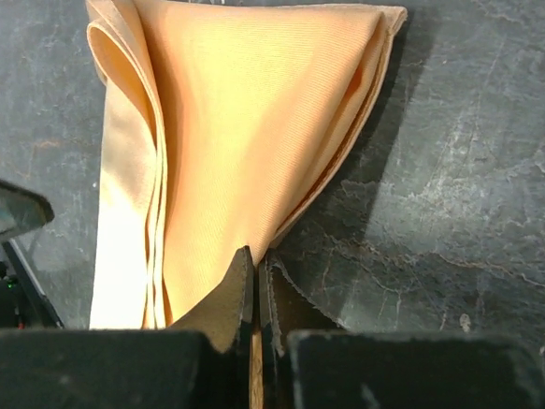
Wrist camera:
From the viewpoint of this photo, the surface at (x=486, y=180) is 11.4 cm away.
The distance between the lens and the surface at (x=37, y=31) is 36.8 cm.
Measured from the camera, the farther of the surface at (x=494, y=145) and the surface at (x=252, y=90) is the surface at (x=252, y=90).
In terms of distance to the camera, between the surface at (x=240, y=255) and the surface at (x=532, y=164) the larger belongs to the surface at (x=240, y=255).
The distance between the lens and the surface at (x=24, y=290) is 43.2 cm.
